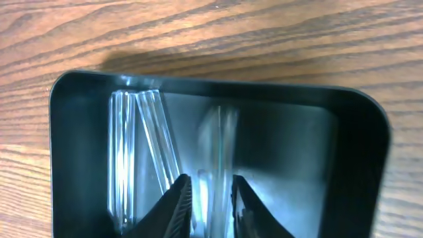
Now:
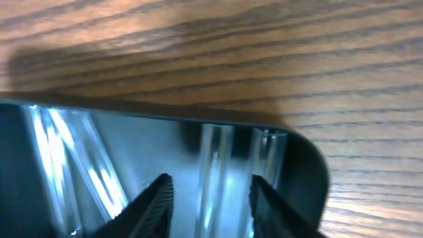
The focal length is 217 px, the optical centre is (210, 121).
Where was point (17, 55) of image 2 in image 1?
[111, 58]
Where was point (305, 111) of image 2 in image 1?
hidden
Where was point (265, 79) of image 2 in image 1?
[317, 74]
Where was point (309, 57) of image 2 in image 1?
[355, 56]
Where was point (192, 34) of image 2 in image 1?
[256, 39]
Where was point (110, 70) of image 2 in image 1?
[185, 68]
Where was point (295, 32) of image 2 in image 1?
[343, 37]
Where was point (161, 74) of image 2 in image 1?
[228, 71]
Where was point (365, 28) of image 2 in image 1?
[404, 32]
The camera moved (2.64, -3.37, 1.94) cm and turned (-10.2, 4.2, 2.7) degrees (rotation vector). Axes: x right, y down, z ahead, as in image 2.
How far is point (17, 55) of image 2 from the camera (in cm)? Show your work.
Match in image 1: (111, 58)
Lens distortion: small
Without the rotation = (111, 58) rotated by (10.2, -4.2, -2.7) degrees = (79, 16)
Shift in x = 79 - 17 = 62 px
Pixels from centre = 79 - 210 = -131 px
Depth = (focal length * move right - pixels from centre * move ahead) / shift = (217 * 2.64 - (-131) * 1.94) / 62 = (572.88 - (-254.14)) / 62 = 827.02 / 62 = 13.3 cm
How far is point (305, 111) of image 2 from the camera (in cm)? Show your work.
Match in image 1: hidden, so can't triangulate
Depth ~ 11.1 cm
